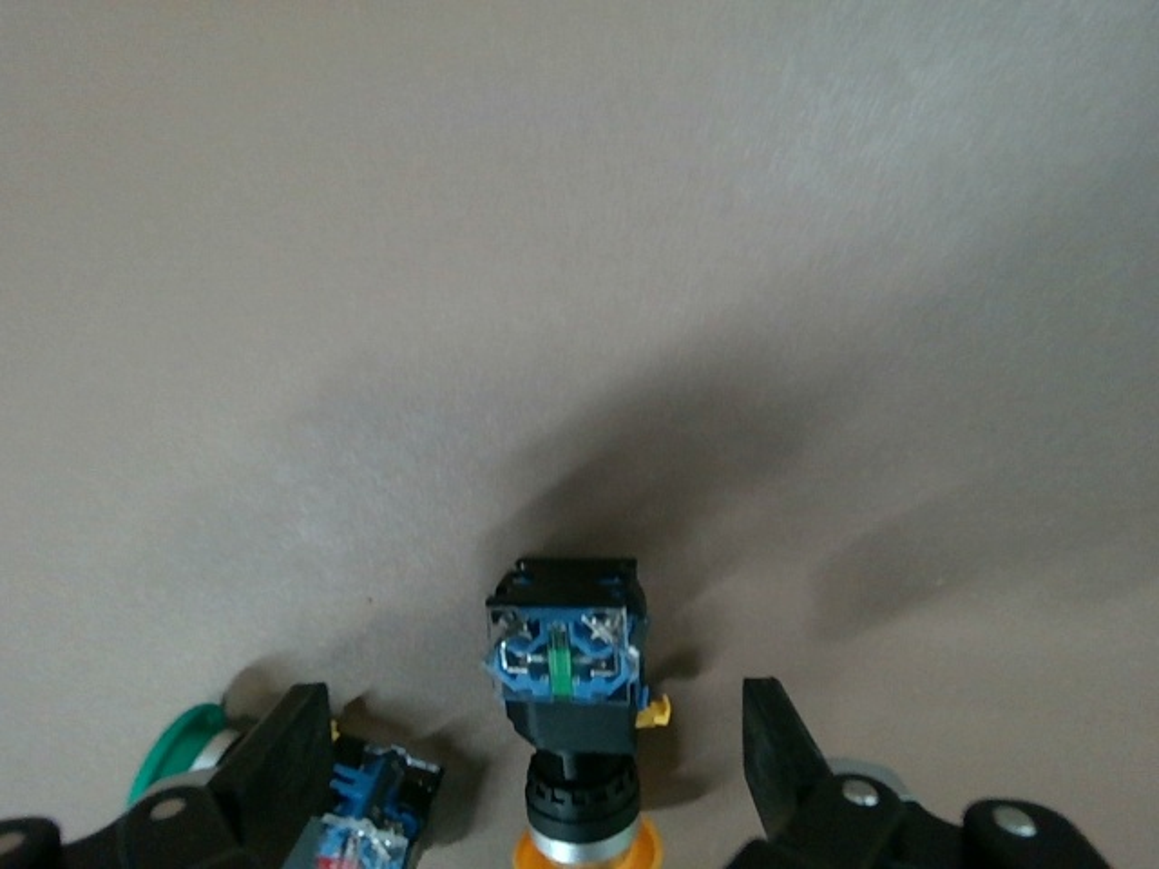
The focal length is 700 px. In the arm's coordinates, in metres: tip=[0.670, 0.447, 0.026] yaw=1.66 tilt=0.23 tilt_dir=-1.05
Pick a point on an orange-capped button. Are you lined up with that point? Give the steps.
Orange-capped button: at (564, 674)
Where the gripper would land: (537, 692)
Error right in the image ≈ 0.007 m
Error up in the image ≈ 0.007 m
Image right, in the arm's axes = (cos(yaw), sin(yaw)) = (cos(1.66), sin(1.66)) = (-0.089, 0.996)
Image up, in the arm's axes = (-sin(yaw), cos(yaw)) = (-0.996, -0.089)
Move = error right · image right + error up · image up = 0.007 · (-0.089, 0.996) + 0.007 · (-0.996, -0.089) = (-0.008, 0.006) m
New position = tip + move = (0.670, 0.447) + (-0.008, 0.006) = (0.662, 0.453) m
Distance to move = √((-0.008)² + 0.006²) = 0.010 m
Lined up (within 0.02 m)? 0.010 < 0.02, so yes
